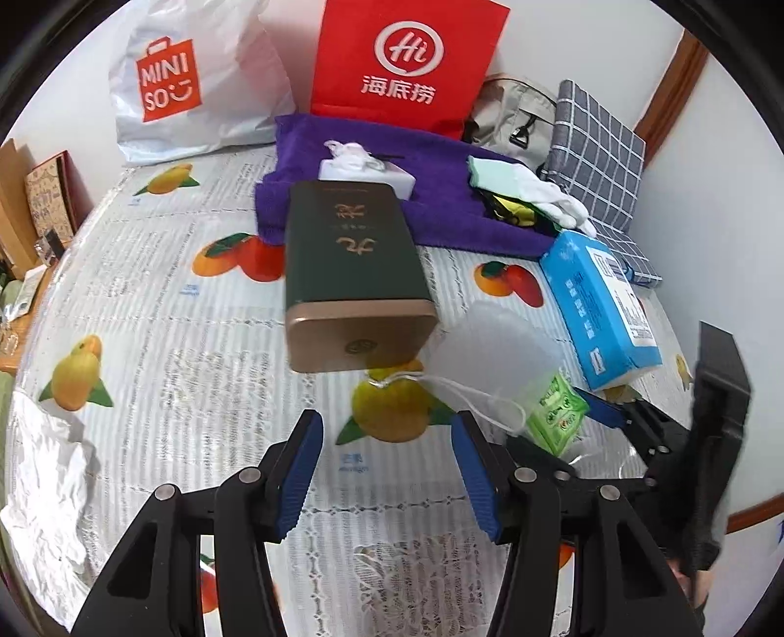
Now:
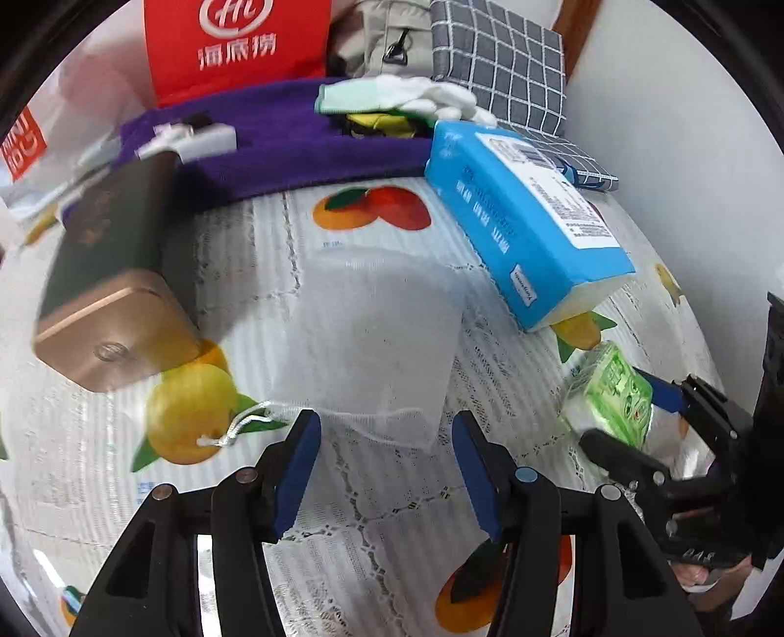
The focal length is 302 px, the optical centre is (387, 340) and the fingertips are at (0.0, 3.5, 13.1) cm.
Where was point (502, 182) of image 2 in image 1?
[599, 291]
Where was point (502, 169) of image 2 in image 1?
[600, 281]
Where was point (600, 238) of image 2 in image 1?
[647, 340]
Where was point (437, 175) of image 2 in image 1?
[552, 268]
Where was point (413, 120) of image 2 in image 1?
[539, 215]
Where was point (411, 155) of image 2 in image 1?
[537, 246]
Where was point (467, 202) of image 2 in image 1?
[571, 296]
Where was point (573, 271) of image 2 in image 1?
[629, 360]
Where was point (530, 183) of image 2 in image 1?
[615, 295]
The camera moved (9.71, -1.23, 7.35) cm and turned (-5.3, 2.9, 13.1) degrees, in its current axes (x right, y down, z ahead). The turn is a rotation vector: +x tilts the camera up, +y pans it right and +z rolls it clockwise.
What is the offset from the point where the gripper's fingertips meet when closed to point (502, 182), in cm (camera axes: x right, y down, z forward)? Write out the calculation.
Match in image 1: (599, 291)
Lens distortion: too large to triangulate
Estimated depth ≈ 14.9 cm
Right of the camera ≈ 6.7 cm
Down from the camera ≈ -9.2 cm
Offset = (right, down, depth) - fingertips = (6.7, -9.2, 14.9) - (0.0, 3.5, 13.1) = (6.7, -12.7, 1.8) cm
Between the fingers? no
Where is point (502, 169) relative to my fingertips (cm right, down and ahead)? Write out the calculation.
Match in image 1: (600, 281)
Lens distortion: too large to triangulate
Estimated depth ≈ 15.3 cm
Right of the camera ≈ 7.0 cm
Down from the camera ≈ -10.4 cm
Offset = (right, down, depth) - fingertips = (7.0, -10.4, 15.3) - (0.0, 3.5, 13.1) = (7.0, -13.9, 2.2) cm
Between the fingers? no
